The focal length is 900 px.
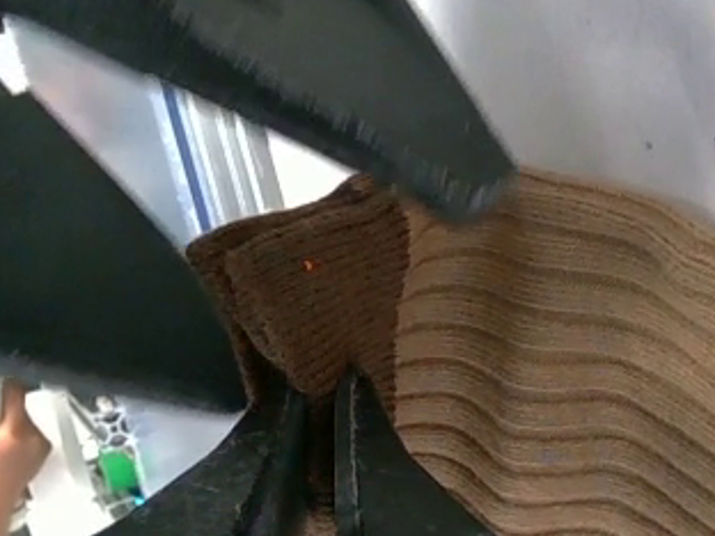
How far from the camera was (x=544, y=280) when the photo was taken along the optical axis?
15.1 centimetres

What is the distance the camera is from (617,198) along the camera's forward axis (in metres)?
0.136

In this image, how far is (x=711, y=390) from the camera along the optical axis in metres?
0.130

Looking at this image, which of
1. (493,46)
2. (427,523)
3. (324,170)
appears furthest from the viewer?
(324,170)

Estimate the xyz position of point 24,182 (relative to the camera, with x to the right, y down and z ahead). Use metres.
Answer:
(-0.052, -0.013, 0.141)

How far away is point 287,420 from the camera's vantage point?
12.5 cm

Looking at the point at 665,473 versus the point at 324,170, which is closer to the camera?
the point at 665,473

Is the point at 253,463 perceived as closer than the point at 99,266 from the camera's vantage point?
Yes

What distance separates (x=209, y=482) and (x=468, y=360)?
7.2cm

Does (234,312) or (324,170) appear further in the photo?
(324,170)

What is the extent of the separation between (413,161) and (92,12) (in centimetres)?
3.7

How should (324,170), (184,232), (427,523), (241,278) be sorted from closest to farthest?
(427,523), (241,278), (324,170), (184,232)

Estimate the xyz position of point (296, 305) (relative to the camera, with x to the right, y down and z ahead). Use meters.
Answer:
(-0.009, 0.006, 0.139)

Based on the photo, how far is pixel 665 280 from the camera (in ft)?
0.436

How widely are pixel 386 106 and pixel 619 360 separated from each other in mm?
67

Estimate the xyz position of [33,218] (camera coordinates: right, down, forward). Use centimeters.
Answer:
(-5.0, -0.8, 13.8)

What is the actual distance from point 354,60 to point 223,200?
0.753ft

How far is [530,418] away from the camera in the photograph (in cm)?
15.7

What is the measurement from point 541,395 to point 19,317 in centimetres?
8.5

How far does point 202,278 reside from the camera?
140 millimetres

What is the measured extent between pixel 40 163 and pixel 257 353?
47 mm

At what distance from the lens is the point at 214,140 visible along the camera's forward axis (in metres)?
0.313

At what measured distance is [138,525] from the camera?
86 millimetres
